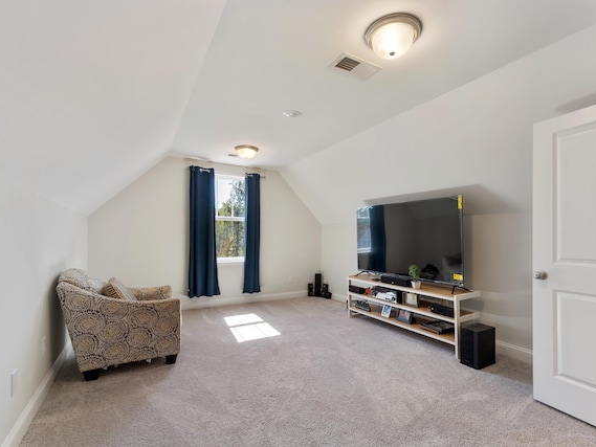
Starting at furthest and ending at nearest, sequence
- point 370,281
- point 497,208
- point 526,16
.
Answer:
point 370,281
point 497,208
point 526,16

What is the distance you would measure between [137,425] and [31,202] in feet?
5.37

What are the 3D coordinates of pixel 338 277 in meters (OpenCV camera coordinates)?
(0.76, 1.01, 5.55)

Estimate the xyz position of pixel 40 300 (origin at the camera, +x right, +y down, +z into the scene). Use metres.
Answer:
(-1.87, 0.56, 2.26)

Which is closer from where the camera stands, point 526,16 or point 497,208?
point 526,16

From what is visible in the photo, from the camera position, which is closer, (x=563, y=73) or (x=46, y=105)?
(x=46, y=105)

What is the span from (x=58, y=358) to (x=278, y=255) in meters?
3.50

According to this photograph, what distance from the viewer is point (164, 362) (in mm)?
2898

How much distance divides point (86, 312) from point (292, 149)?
2960 millimetres

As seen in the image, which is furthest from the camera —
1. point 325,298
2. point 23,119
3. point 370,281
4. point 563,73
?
point 325,298

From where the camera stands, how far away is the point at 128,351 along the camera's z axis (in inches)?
104

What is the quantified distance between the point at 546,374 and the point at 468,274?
4.47 ft

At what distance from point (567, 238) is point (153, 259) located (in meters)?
4.91

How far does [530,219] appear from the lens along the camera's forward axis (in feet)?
9.25

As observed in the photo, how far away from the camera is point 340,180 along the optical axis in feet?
14.8

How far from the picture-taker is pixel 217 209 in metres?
5.32

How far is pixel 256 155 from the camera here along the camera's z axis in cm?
458

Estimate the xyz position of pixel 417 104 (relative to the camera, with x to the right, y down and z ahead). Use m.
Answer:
(1.09, -1.08, 2.71)

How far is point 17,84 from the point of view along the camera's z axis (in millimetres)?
1061

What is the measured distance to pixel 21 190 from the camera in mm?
1913

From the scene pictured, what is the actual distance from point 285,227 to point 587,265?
4.41 metres

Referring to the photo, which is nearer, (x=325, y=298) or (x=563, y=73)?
(x=563, y=73)

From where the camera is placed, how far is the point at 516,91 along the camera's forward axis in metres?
2.19
